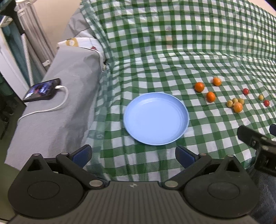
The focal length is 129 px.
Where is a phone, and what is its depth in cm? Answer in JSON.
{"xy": [42, 89], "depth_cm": 30.6}
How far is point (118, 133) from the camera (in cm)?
37.8
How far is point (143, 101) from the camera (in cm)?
43.1
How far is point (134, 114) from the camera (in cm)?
40.6
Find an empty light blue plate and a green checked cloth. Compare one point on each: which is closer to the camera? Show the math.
Empty light blue plate: pixel (156, 118), depth ≈ 39.1 cm
Green checked cloth: pixel (172, 51), depth ≈ 61.3 cm
Depths: 39.1 < 61.3
Answer: empty light blue plate
